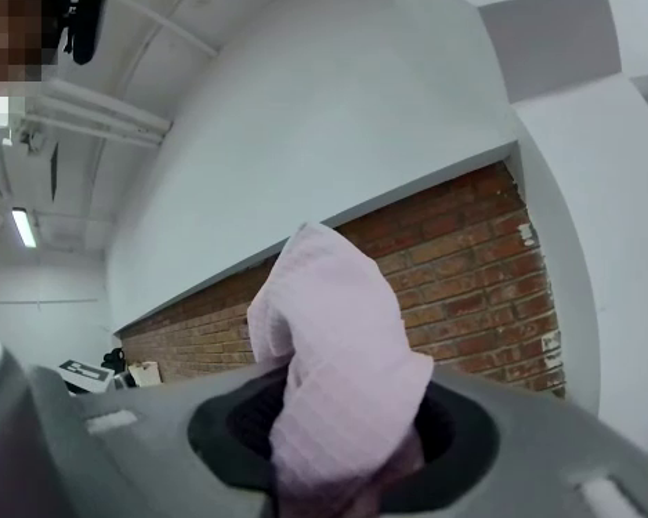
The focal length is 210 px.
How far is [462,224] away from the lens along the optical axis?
506mm

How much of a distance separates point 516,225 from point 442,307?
1.007ft

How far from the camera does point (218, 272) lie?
32.80 inches

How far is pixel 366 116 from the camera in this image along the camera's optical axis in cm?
50.9

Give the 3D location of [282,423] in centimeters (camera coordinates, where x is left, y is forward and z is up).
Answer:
(1.9, 7.6, -7.0)

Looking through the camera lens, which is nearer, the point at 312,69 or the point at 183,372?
the point at 312,69

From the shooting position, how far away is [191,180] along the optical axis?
1014 mm

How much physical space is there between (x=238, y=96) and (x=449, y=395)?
1.253 m

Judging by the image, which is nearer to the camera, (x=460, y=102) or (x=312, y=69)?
(x=460, y=102)

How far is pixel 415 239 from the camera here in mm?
575

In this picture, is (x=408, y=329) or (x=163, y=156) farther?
(x=163, y=156)

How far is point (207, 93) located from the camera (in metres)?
1.044

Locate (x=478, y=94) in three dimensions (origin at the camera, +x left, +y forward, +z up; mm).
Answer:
(-376, 352, 408)

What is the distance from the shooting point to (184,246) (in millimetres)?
1016

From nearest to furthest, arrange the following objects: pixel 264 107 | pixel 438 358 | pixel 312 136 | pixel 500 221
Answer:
pixel 500 221
pixel 438 358
pixel 312 136
pixel 264 107

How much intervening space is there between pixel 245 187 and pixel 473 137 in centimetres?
75.2

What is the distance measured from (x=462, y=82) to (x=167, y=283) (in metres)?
1.651

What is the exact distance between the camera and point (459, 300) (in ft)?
1.667

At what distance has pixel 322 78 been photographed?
0.590 m

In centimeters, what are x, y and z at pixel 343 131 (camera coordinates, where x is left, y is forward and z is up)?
(-5.2, 54.6, 37.0)

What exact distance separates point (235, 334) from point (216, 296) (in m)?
0.243

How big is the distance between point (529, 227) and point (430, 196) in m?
0.295

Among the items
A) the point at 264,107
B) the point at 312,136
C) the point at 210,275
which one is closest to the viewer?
the point at 312,136
